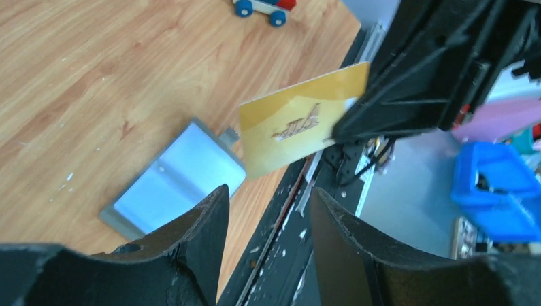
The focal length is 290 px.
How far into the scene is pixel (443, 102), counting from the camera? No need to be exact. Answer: 8 in.
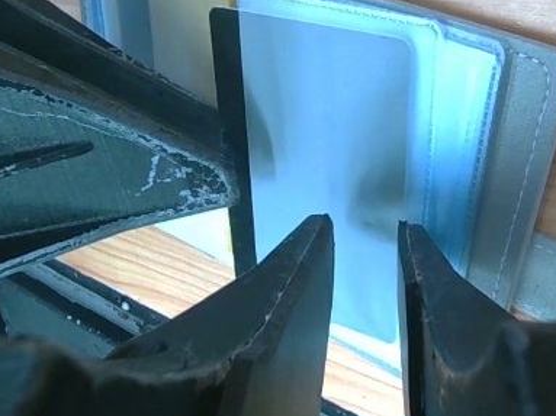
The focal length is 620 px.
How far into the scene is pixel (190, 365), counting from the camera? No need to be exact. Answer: 3 in.
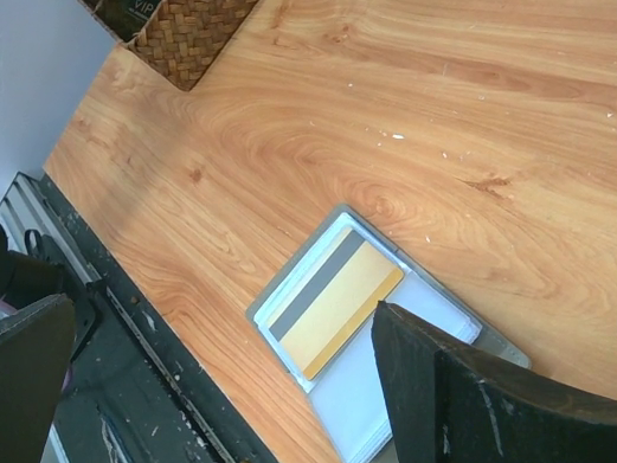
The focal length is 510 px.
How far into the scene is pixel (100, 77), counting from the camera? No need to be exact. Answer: 27 in.
